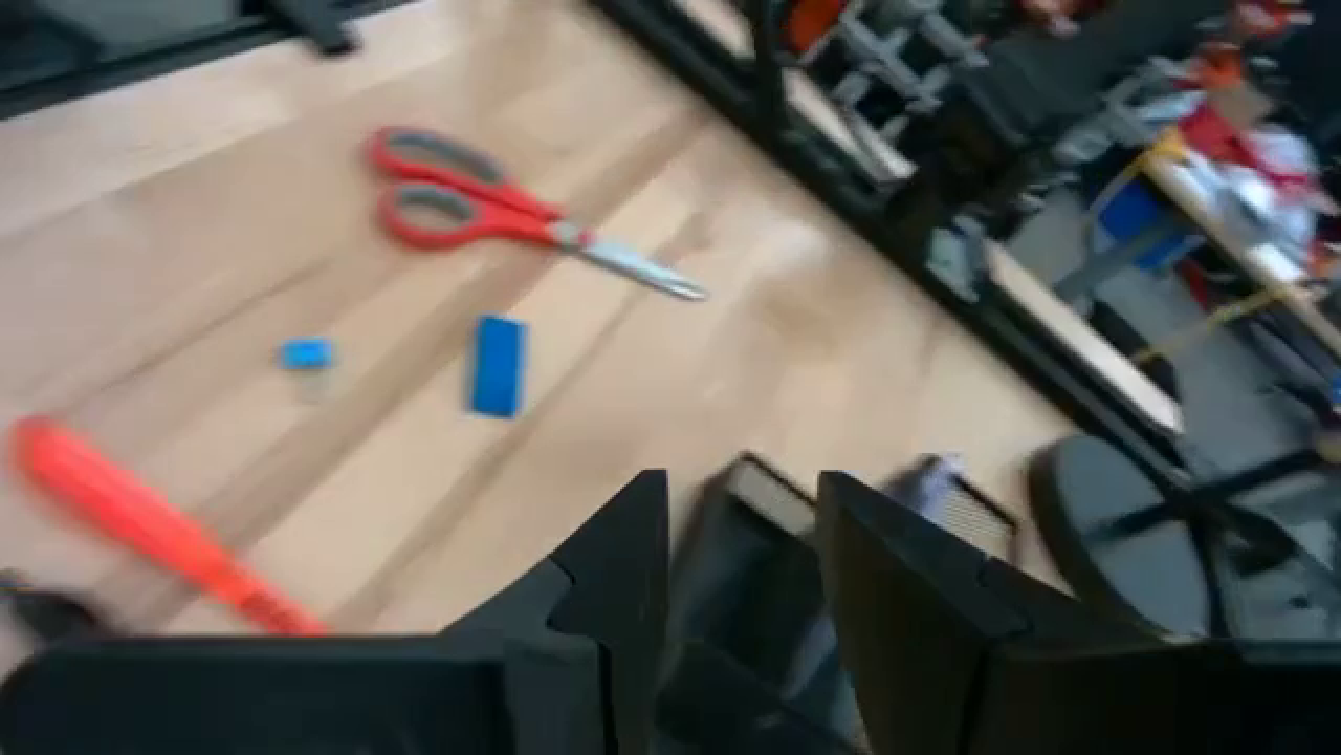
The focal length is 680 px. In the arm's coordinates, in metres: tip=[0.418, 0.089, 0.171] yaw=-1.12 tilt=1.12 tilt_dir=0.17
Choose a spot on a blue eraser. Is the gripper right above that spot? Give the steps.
Blue eraser: pixel (499, 334)
Where the gripper would land: (452, 718)
Gap right in the picture ≈ -0.015 m (measured in the arm's xy plane; from this camera angle, the point appears right of the landing spot)
Gap up in the picture ≈ 0.157 m
Picture right, in the arm's axes = (cos(yaw), sin(yaw)) = (cos(-1.12), sin(-1.12)) = (0.436, -0.900)
Picture up, in the arm's axes = (-sin(yaw), cos(yaw)) = (0.900, 0.436)
Move = gap right × picture right + gap up × picture up = -0.015 × (0.436, -0.900) + 0.157 × (0.900, 0.436) = (0.135, 0.082) m
New position = tip + move = (0.418, 0.089) + (0.135, 0.082) = (0.553, 0.171) m
Length of the move = √(0.135² + 0.082²) = 0.158 m
Lined up (within 0.02 m)? 0.158 ≥ 0.02, so no
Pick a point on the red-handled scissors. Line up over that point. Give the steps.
Red-handled scissors: pixel (453, 185)
Where the gripper would land: (452, 718)
Gap right in the picture ≈ -0.055 m
Gap up in the picture ≈ 0.237 m
Picture right, in the arm's axes = (cos(yaw), sin(yaw)) = (cos(-1.12), sin(-1.12)) = (0.436, -0.900)
Picture up, in the arm's axes = (-sin(yaw), cos(yaw)) = (0.900, 0.436)
Move = gap right × picture right + gap up × picture up = -0.055 × (0.436, -0.900) + 0.237 × (0.900, 0.436) = (0.189, 0.153) m
New position = tip + move = (0.418, 0.089) + (0.189, 0.153) = (0.607, 0.242) m
Length of the move = √(0.189² + 0.153²) = 0.243 m
Lined up before the move (within 0.02 m)? 0.243 ≥ 0.02, so no
